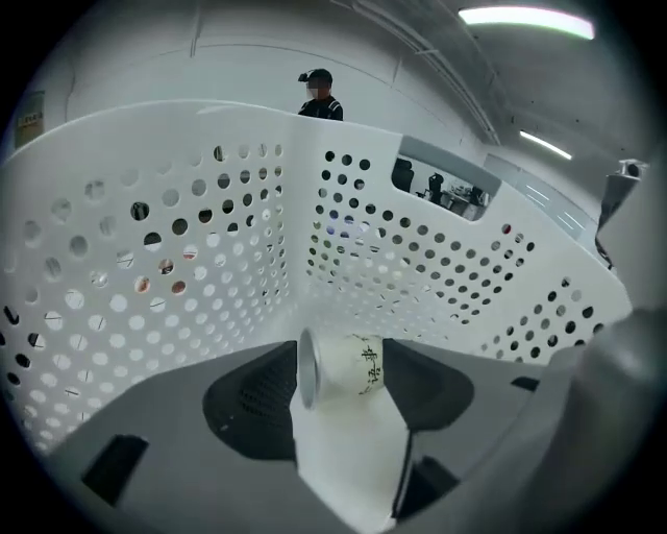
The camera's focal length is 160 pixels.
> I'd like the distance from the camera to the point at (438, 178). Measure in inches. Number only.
92.7
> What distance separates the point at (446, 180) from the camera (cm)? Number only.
321.7
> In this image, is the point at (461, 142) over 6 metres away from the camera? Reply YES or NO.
NO
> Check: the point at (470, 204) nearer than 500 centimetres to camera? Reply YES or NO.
YES
